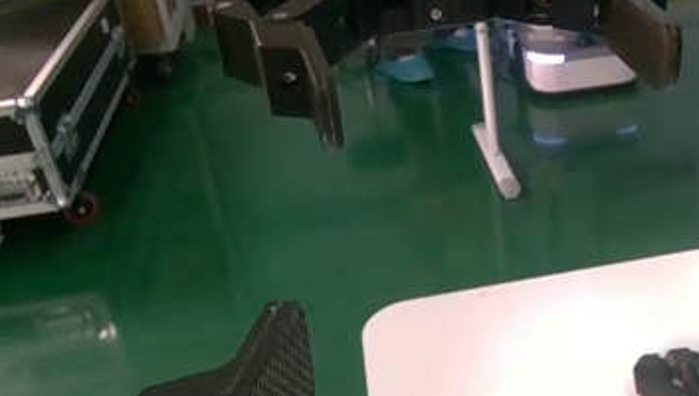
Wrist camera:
(1) The spot at (521, 323) is how far from the spot at (183, 30)? (in centimetres)
Solution: 345 centimetres
(2) Please report how much more distance separates the camera from the spot at (183, 30) than from the spot at (521, 323). (in centimetres)
Solution: 324 centimetres
(3) What is the distance between the camera and the spot at (202, 195)? (in centimetres)
Solution: 286 centimetres
(4) How far is the spot at (337, 321) from where the picture was taken? (in centimetres)
Solution: 214 centimetres
(5) The spot at (359, 193) is how far from the camera? (in centimetres)
Solution: 271 centimetres
(6) More than 450 centimetres between the camera and the spot at (561, 155)?
Solution: No
(7) How far is the spot at (30, 101) from me, looking through this camera? (in centimetres)
Solution: 248 centimetres
